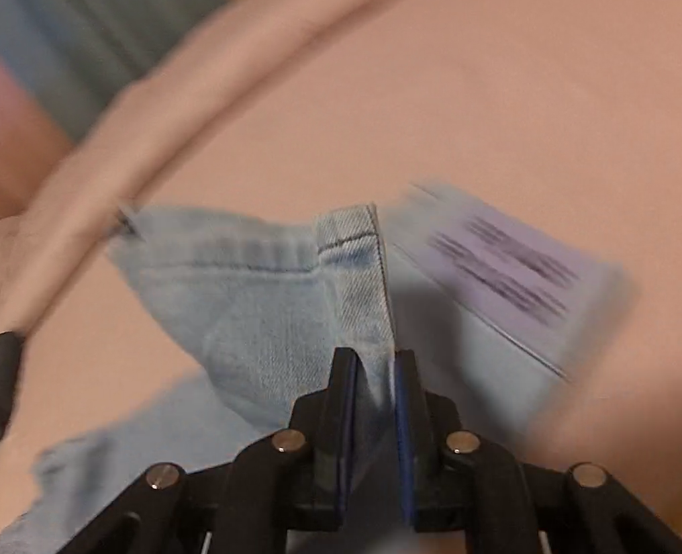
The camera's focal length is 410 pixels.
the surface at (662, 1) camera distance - 20.4 cm
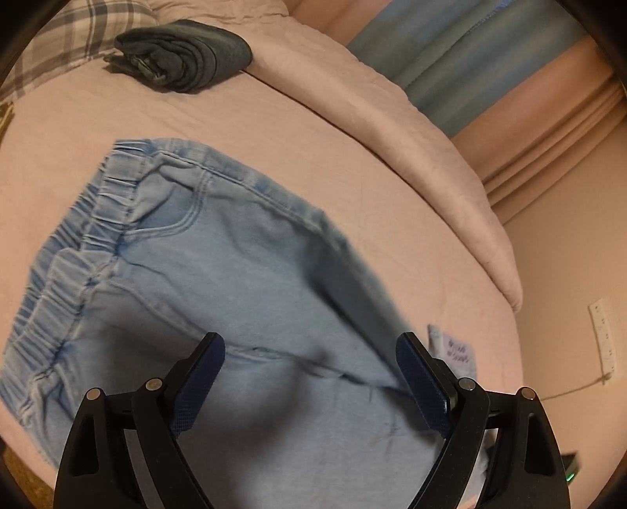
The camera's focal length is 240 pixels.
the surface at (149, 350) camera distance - 12.2 cm
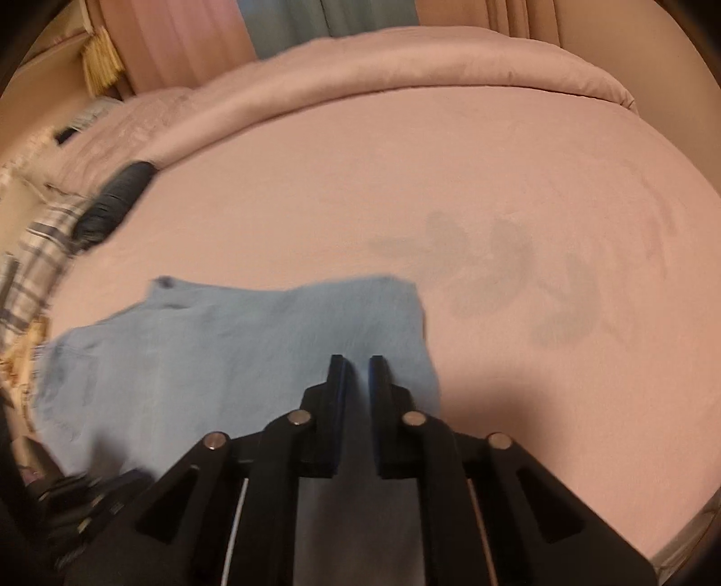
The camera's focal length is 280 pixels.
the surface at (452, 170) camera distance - 21.9 cm
